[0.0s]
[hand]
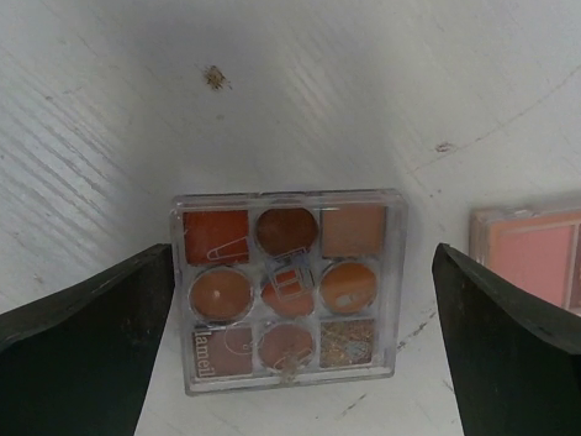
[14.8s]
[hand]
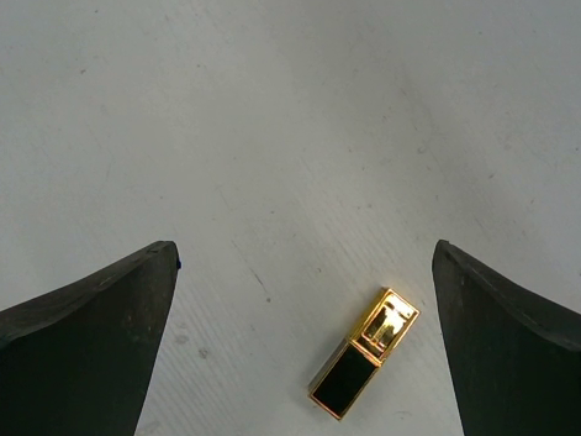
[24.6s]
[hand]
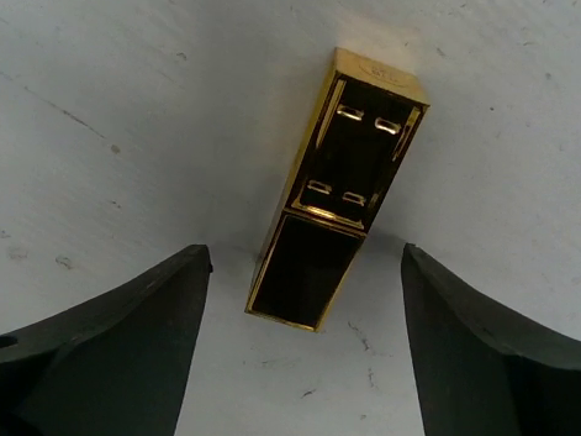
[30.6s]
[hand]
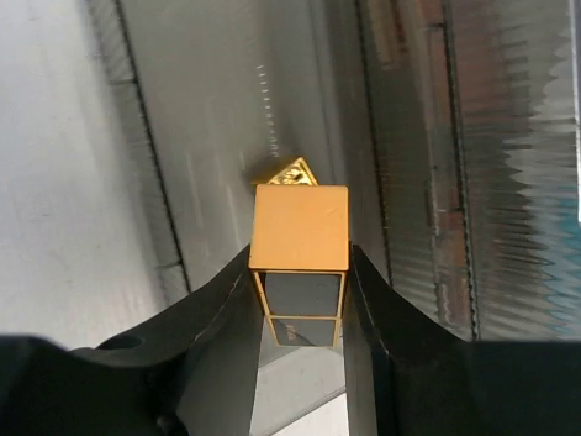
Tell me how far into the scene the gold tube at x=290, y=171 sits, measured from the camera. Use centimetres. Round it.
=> 24 cm
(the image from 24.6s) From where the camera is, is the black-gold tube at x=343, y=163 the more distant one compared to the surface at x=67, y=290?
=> No
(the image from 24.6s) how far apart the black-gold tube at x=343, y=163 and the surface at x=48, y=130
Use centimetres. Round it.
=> 8 cm
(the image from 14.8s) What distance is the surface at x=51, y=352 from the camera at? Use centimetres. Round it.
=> 9 cm
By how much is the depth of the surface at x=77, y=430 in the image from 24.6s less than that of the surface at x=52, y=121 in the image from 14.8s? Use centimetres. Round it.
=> 23 cm
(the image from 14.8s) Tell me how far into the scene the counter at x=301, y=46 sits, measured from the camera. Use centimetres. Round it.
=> 31 cm
